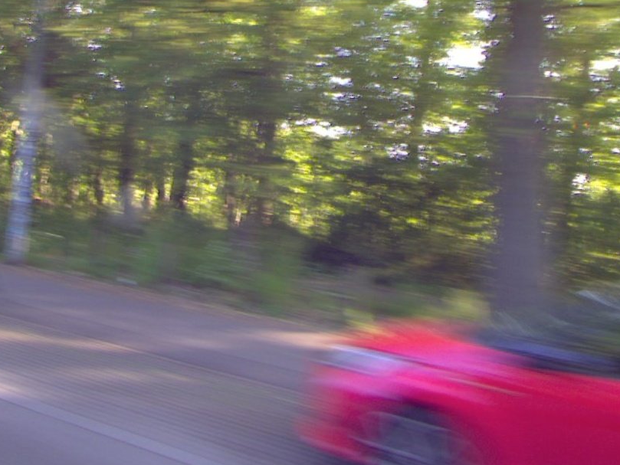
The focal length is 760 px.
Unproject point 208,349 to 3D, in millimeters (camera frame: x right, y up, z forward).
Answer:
(-1112, -1215, 8114)

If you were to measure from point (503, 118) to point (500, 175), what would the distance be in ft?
2.15

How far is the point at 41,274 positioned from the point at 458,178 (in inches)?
396

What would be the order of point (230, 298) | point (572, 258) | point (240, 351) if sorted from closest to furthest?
point (240, 351), point (230, 298), point (572, 258)

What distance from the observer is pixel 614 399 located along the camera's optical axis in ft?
13.8

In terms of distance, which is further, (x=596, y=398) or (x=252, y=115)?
(x=252, y=115)

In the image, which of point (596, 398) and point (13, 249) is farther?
point (13, 249)

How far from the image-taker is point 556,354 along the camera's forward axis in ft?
14.0

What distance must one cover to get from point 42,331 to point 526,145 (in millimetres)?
5956

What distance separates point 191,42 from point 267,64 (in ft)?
4.34

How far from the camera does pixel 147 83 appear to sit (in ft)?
36.1

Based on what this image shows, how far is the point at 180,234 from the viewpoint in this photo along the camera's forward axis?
12.1 m

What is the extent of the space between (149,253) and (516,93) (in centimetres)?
589

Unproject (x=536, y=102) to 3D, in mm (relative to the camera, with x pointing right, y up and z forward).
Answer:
(2618, 1478, 9248)

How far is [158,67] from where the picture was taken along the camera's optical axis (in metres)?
12.1

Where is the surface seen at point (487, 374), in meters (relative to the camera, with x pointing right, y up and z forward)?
(0.98, -0.77, 4.42)

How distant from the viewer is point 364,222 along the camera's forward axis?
60.6ft

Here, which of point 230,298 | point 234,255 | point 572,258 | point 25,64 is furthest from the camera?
point 572,258

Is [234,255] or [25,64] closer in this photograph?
[234,255]

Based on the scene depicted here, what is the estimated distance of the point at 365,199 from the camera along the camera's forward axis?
21735mm

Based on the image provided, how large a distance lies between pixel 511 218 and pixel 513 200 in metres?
0.22

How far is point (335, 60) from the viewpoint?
1067cm

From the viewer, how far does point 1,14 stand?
11.3 meters
